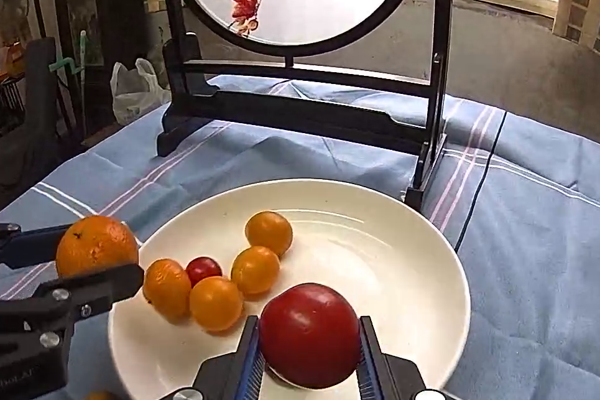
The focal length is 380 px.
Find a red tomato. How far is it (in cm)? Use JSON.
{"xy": [309, 333], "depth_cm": 10.3}
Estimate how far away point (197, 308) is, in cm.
25.1
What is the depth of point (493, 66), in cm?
87.8
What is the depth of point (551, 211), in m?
0.353
